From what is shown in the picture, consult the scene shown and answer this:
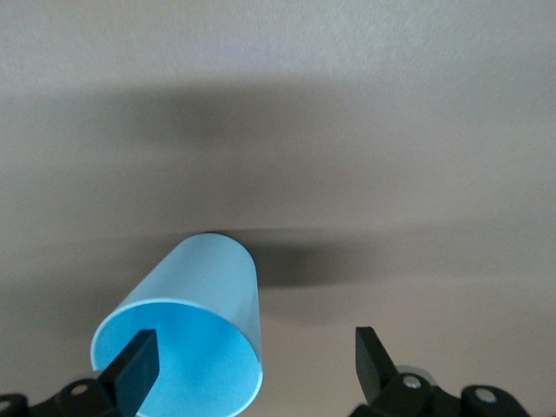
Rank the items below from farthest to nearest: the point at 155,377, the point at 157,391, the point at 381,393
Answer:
the point at 157,391 > the point at 155,377 > the point at 381,393

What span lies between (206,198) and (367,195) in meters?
0.097

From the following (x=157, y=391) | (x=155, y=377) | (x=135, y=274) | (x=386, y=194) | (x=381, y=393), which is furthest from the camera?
(x=135, y=274)

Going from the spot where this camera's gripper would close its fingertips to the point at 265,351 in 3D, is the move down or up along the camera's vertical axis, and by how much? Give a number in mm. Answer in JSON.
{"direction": "down", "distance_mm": 46}

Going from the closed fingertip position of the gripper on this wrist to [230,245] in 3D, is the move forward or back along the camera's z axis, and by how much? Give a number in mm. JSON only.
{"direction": "forward", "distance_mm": 41}

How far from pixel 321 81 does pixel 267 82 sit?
2.9 centimetres

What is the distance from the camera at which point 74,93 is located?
18.2 cm

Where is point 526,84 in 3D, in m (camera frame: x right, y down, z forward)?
(0.129, -0.066, 0.175)

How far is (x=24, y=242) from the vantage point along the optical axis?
0.722ft

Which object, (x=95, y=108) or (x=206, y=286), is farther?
(x=95, y=108)

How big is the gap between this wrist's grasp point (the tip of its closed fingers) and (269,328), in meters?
0.083

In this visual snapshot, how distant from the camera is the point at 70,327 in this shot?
24.7 cm

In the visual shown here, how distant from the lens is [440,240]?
0.211 meters

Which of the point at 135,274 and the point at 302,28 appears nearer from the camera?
the point at 302,28

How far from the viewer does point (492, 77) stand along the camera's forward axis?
17.4cm

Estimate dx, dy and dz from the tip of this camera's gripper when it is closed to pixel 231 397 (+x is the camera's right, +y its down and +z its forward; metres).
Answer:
(-0.012, 0.030, -0.004)

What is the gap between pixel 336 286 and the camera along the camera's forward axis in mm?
227

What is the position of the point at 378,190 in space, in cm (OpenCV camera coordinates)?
(5.8, -1.1, 19.9)

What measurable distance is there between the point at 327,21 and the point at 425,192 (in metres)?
0.109

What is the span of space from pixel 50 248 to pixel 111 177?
0.072 m

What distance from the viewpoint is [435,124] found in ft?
0.603

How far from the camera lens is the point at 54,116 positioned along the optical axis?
18.7cm

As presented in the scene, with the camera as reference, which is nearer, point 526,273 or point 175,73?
point 175,73

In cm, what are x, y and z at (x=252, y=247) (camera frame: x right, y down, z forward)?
(-1.8, 2.4, 21.7)

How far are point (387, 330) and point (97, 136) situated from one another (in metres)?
0.228

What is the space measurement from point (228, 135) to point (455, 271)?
0.556 feet

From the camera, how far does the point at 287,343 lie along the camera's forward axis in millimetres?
247
